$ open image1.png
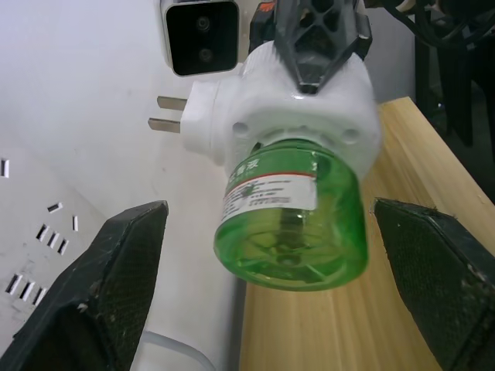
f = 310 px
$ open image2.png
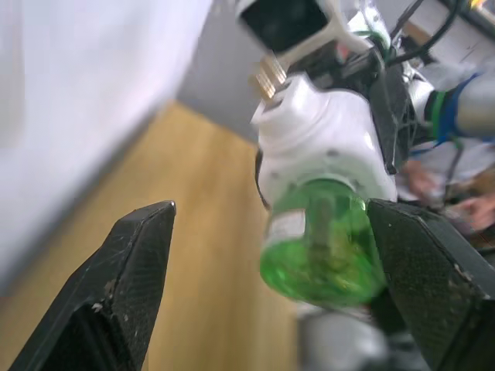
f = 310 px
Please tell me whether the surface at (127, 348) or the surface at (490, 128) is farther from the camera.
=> surface at (490, 128)
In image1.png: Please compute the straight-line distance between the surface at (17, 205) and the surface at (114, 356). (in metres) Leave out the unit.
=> 0.105
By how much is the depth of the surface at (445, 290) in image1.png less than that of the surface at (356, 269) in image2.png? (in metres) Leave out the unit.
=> 0.034
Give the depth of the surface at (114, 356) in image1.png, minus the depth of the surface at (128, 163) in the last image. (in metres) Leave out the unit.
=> -0.377
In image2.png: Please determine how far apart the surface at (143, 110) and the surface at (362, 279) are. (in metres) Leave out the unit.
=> 0.445
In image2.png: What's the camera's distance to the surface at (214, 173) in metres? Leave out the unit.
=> 0.514
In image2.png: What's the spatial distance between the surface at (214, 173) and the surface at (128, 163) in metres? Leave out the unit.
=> 0.138
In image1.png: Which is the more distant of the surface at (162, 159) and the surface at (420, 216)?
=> surface at (162, 159)
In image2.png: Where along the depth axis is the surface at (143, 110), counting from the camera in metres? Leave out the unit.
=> 0.473
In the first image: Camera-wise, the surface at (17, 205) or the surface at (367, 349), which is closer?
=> surface at (17, 205)
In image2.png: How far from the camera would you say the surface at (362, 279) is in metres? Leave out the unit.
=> 0.102
